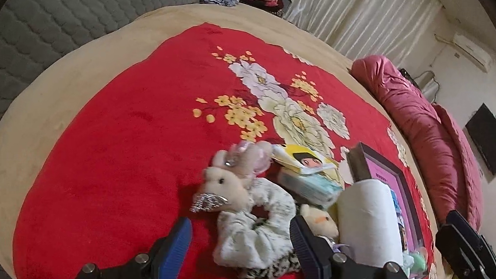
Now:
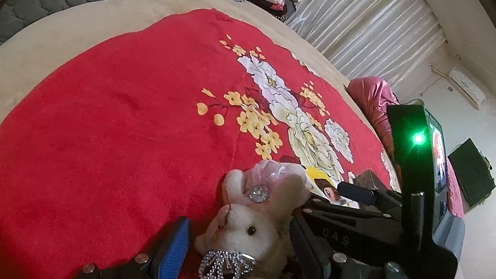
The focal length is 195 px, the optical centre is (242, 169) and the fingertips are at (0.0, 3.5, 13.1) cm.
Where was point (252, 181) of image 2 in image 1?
[229, 155]
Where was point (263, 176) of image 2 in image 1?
[235, 150]
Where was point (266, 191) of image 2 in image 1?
[237, 159]
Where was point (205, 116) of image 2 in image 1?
[199, 118]
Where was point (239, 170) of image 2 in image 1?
[224, 150]
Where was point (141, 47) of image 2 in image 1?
[146, 73]
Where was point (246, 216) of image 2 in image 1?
[217, 172]
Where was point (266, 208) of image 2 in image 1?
[236, 169]
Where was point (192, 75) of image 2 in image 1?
[188, 88]
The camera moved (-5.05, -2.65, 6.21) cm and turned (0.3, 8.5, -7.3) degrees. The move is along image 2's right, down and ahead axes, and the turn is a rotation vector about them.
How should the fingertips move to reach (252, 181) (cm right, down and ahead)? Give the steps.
Same point in image 1: (229, 155)
Lens distortion: small
Without the rotation = (229, 155) rotated by (-0.3, -8.5, 7.3) degrees = (201, 152)
Parallax in x = 201 - 252 = -51 px
Pixels from centre = 201 - 242 = -41 px
Depth = (focal length * move right - pixels from centre * move ahead) / parallax = (195 * (-5.05) - (-41) * 6.21) / (-51) = (-984.75 - (-254.61)) / (-51) = -730.14 / (-51) = 14.3 cm
Right of the camera = (x - centre x) * depth / focal length = (252 - 242) * 14.3 / 195 = 0.7 cm
Down from the camera = (y - centre y) * depth / focal length = (181 - 169) * 14.3 / 195 = 0.9 cm
From the fingertips = (right, down, depth) - fingertips = (0.7, 0.9, 14.3) - (0.0, 3.5, 13.1) = (0.7, -2.6, 1.2) cm
Between the fingers? no
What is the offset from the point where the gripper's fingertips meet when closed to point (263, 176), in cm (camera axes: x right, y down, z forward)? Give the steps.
Same point in image 1: (235, 150)
Lens distortion: small
Without the rotation = (235, 150) rotated by (-0.3, -8.5, 7.3) degrees = (208, 148)
Parallax in x = 208 - 263 = -55 px
Pixels from centre = 208 - 242 = -34 px
Depth = (focal length * move right - pixels from centre * move ahead) / parallax = (195 * (-5.05) - (-34) * 6.21) / (-55) = (-984.75 - (-211.14)) / (-55) = -773.61 / (-55) = 14.1 cm
Right of the camera = (x - centre x) * depth / focal length = (263 - 242) * 14.1 / 195 = 1.5 cm
Down from the camera = (y - centre y) * depth / focal length = (176 - 169) * 14.1 / 195 = 0.5 cm
From the fingertips = (right, down, depth) - fingertips = (1.5, 0.5, 14.1) - (0.0, 3.5, 13.1) = (1.5, -3.0, 1.0) cm
Between the fingers? no
